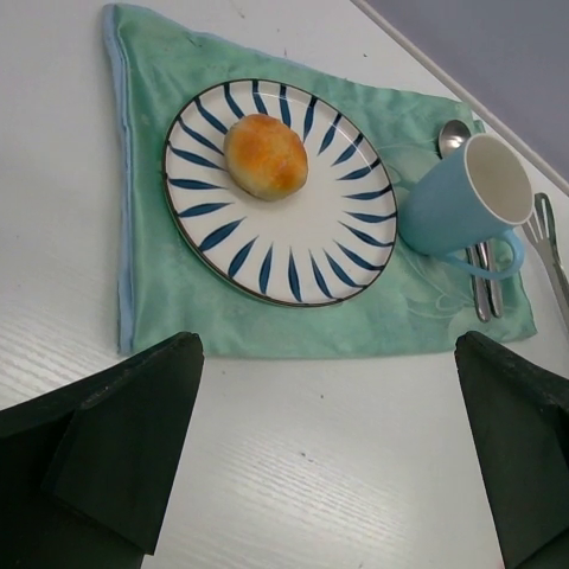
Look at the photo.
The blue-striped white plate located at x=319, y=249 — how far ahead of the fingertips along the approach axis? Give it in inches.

7.1 in

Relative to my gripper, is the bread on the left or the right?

left

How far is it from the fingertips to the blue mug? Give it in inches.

10.2 in

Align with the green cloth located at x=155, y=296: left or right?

left

